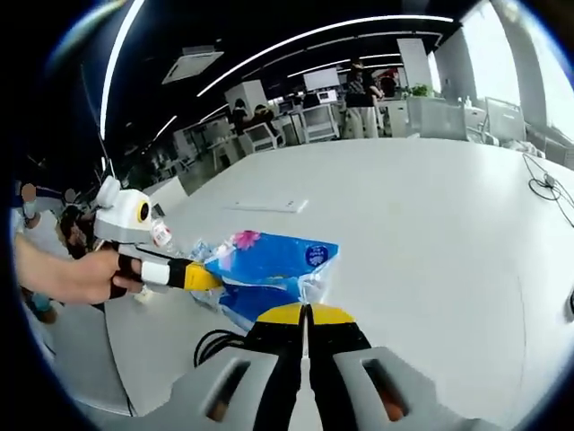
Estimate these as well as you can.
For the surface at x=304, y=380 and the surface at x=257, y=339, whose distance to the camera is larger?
The surface at x=304, y=380
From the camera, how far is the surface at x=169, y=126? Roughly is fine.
13 feet
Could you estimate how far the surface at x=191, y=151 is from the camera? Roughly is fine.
15 feet
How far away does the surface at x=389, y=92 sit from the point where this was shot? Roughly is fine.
12 feet
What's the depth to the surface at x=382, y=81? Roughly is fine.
12 feet
